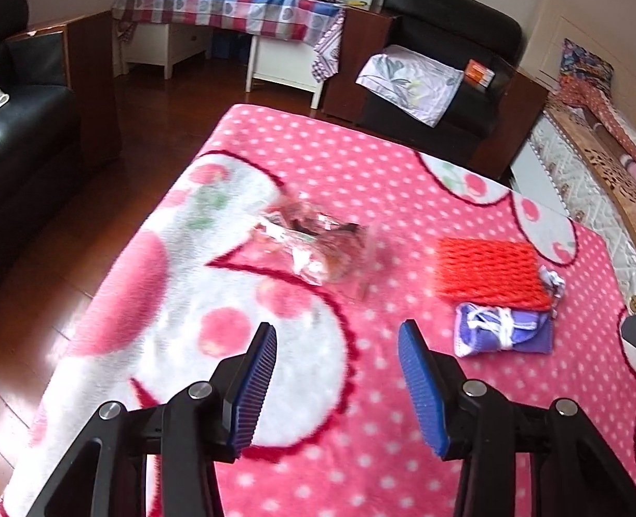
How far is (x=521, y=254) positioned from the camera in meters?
0.22

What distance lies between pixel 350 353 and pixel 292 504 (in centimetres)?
9.5

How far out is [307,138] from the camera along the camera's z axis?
0.31 meters

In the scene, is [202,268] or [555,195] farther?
[555,195]

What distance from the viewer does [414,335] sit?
0.11 metres

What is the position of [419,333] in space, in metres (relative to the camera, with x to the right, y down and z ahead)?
(0.035, 0.027, 0.107)

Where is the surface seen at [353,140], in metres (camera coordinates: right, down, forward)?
(0.035, -0.123, 0.316)

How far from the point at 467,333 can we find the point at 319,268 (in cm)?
10.7

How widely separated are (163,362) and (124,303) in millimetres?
44

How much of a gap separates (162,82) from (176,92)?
0.20 meters

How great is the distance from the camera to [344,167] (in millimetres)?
296

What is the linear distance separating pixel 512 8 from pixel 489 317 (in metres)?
2.04

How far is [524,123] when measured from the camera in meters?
1.09

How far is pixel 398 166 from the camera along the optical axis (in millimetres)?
311

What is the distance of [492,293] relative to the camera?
0.649ft

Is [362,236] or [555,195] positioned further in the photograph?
[555,195]

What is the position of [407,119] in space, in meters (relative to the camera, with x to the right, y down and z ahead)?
(0.376, -0.595, 1.245)

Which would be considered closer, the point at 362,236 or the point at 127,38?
the point at 362,236

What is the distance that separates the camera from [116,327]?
15.5 centimetres

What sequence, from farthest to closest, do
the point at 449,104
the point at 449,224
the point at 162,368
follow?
the point at 449,104, the point at 449,224, the point at 162,368

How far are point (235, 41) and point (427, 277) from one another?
205.3cm

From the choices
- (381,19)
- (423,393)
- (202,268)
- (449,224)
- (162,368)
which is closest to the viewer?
(423,393)

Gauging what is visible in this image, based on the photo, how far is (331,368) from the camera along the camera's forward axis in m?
0.18
